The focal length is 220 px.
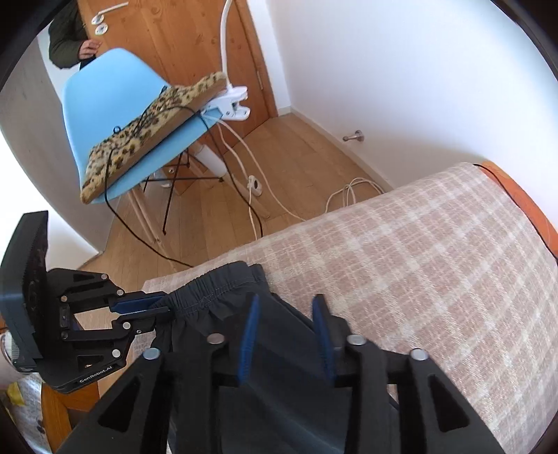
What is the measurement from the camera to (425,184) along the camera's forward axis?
0.226 metres

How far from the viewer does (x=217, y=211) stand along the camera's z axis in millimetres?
826

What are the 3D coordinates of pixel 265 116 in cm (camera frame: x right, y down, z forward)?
(-10.6, -80.4, 120.6)

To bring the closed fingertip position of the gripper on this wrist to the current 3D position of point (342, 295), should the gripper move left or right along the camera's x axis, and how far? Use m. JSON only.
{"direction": "right", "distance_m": 0.050}

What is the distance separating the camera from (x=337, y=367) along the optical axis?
2.53 inches

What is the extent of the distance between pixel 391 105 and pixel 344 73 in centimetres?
25.0

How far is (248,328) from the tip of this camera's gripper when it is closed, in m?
0.047

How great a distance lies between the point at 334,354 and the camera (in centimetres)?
6.9

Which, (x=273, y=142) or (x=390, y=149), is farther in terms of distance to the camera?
(x=273, y=142)

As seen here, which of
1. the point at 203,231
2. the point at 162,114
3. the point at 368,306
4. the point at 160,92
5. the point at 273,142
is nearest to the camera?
the point at 368,306

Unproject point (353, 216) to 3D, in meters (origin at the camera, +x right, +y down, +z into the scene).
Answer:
(0.077, -0.028, 0.221)

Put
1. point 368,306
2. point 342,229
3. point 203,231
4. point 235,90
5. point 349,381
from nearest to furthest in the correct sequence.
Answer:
point 349,381
point 368,306
point 342,229
point 235,90
point 203,231

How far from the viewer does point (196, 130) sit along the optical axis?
36.0 cm

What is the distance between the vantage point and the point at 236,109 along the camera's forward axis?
1.322 ft

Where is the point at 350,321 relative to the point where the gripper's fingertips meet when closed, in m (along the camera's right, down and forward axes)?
(0.053, 0.026, 0.026)

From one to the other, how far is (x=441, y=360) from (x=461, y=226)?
0.147m

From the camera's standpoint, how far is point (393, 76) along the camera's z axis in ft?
1.259

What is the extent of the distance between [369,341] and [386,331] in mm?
89

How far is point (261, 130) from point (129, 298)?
125.9cm

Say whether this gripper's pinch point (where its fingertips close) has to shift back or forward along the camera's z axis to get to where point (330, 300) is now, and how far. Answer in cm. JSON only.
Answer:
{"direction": "forward", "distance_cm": 4.2}

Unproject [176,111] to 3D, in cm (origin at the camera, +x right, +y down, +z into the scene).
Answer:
(-18.3, -22.7, 29.0)

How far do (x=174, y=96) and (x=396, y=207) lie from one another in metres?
0.590

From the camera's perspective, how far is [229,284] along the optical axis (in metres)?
0.172

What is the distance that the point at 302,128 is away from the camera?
3.566 ft

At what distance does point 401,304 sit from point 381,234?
7.5 cm

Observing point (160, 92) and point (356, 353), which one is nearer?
point (356, 353)

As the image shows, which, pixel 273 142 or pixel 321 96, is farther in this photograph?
pixel 273 142
